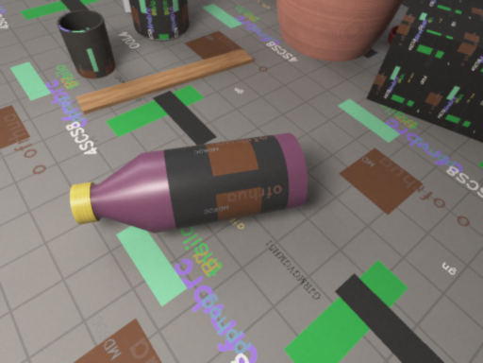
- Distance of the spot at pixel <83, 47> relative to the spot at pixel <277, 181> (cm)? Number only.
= 26.5
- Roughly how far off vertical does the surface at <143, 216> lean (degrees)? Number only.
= 18
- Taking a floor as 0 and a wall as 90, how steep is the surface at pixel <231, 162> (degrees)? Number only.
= 12
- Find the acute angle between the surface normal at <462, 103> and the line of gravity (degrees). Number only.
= 90
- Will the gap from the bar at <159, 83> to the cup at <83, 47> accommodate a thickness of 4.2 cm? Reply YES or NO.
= NO
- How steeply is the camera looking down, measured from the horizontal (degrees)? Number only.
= 53
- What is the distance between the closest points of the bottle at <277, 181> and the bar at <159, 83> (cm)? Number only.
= 12.2
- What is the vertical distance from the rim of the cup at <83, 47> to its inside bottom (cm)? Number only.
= 5.5
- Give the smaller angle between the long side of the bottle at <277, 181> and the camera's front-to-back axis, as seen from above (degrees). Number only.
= 72
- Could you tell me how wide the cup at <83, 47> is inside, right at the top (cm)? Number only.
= 4.2
